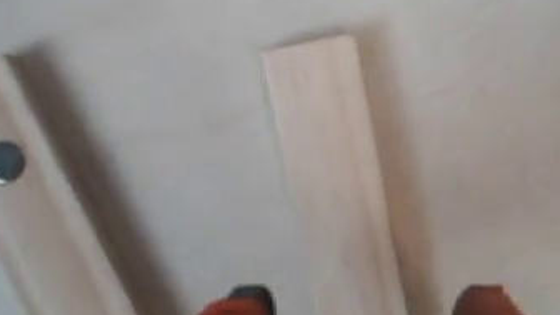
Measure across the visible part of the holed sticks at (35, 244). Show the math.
Physical size ≈ 1.8 cm
Edge pixels: (4, 261), (88, 218)
Size in the image = √((88 − 4)² + (261 − 218)²) = 94 px
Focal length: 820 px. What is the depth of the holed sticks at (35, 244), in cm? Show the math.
Depth = focal length × physical size / size in the image = 820 × 1.8 / 94 = 15.7 cm
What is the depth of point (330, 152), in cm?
15.5
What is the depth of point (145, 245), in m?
0.154
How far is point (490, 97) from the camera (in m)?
0.158
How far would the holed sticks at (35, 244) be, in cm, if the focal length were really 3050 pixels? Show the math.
Depth = focal length × physical size / size in the image = 3050 × 1.8 / 94 = 58.4 cm
